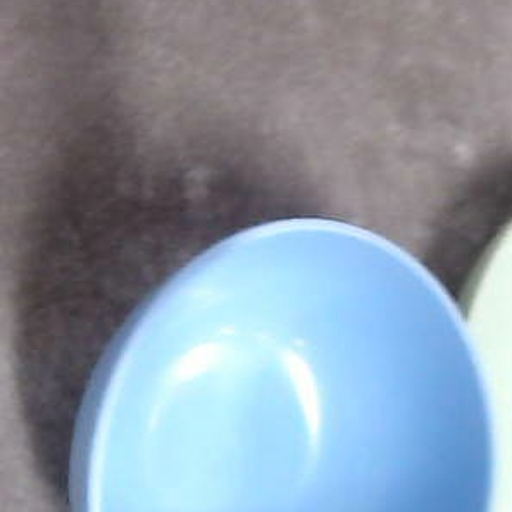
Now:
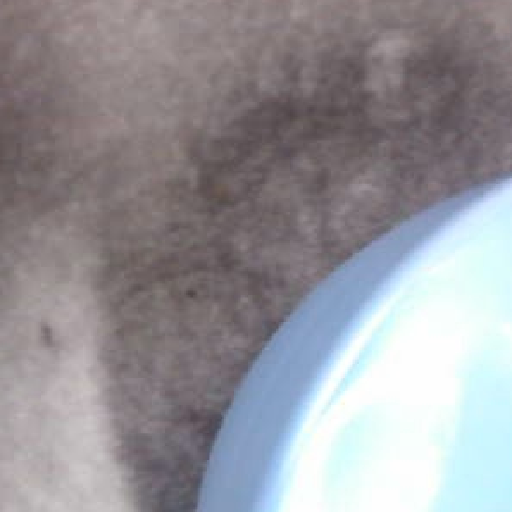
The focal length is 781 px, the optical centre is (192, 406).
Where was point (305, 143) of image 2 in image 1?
[147, 226]
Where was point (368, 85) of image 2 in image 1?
[186, 195]
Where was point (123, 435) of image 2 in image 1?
[27, 401]
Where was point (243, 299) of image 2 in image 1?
[108, 318]
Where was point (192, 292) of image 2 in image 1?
[75, 311]
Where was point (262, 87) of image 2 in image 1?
[120, 190]
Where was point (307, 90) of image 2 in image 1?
[148, 195]
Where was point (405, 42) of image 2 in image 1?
[208, 172]
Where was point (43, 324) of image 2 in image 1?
out of view
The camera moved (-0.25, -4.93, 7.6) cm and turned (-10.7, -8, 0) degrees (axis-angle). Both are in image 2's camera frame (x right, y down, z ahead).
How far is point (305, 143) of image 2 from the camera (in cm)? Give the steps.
Match in image 1: (147, 226)
Lens distortion: small
Without the rotation = (147, 226) rotated by (10.7, 8, 0) degrees = (257, 63)
Disparity in y = 63 - 143 = -80 px
Pixels from centre = 63 - 406 = -343 px
Depth = (focal length * move down - pixels from centre * move ahead) / disparity = (781 * (-4.93) - (-343) * 7.6) / (-80) = (-3850.33 - (-2606.8)) / (-80) = -1243.53 / (-80) = 15.5 cm
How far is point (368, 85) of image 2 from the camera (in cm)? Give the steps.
Match in image 1: (186, 195)
Lens distortion: small
Without the rotation = (186, 195) rotated by (10.7, 8, 0) degrees = (300, 25)
Disparity in x = 300 - 368 = -68 px
Pixels from centre = 300 - 192 = 108 px
Depth = (focal length * move right - pixels from centre * move ahead) / disparity = (781 * (-0.25) - 108 * 7.6) / (-68) = (-195.25 - 820.8) / (-68) = -1016.05 / (-68) = 14.9 cm
